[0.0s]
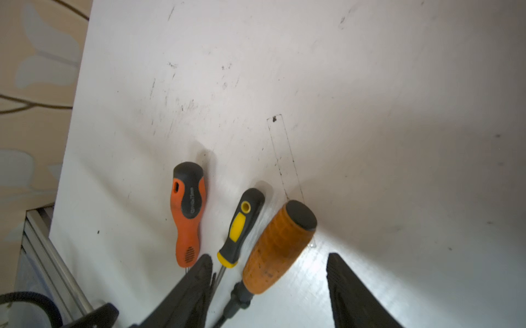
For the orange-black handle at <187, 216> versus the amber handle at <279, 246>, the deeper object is the orange-black handle.
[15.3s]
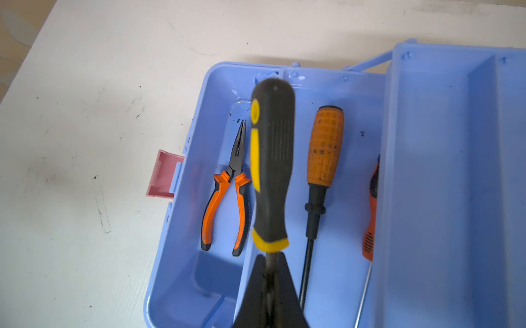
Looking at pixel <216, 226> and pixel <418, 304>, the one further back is pixel <216, 226>.
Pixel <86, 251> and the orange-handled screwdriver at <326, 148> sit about 14.4 inches from each other.
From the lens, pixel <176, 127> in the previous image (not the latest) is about 6.8 inches away.
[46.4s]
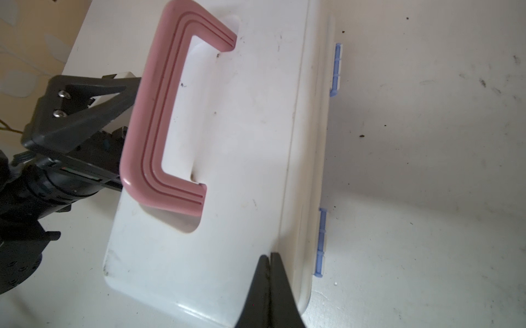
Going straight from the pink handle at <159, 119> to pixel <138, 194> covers 1.6 inches.
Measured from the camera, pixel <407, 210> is 7.7 inches away.
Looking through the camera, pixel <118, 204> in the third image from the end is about 8.4 inches away.
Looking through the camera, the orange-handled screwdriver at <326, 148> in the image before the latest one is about 6.0 inches away.
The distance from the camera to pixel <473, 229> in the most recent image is 7.0 inches.
